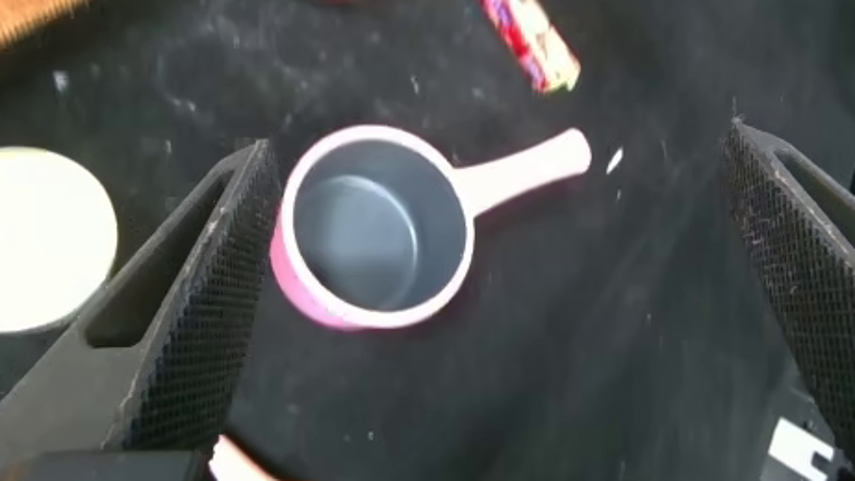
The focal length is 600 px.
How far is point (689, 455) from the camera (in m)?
0.354
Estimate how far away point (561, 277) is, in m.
0.355
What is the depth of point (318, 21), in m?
0.341
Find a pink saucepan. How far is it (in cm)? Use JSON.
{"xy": [381, 205], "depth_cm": 32.0}
